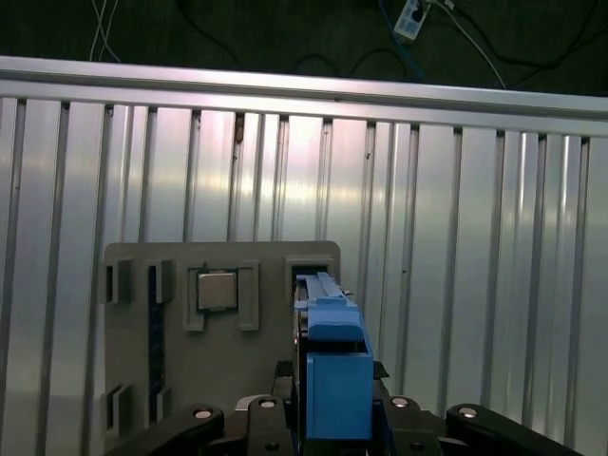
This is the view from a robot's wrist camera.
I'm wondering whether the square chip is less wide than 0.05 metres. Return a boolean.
True
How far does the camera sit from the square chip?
0.321 metres
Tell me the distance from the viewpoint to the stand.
0.328 metres
